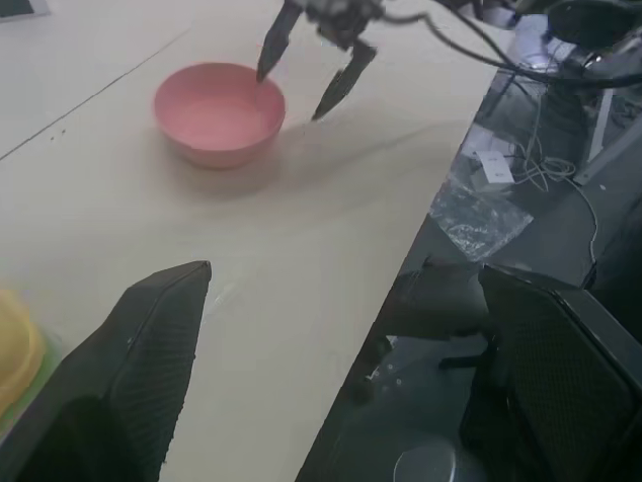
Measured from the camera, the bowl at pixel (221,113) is 0.437 meters away.
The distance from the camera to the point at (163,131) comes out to 0.365 meters.
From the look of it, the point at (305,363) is 0.315 meters from the camera.
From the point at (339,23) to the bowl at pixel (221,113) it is 0.167 meters.
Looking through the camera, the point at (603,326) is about 0.068 meters away.
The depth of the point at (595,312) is 0.071 meters.
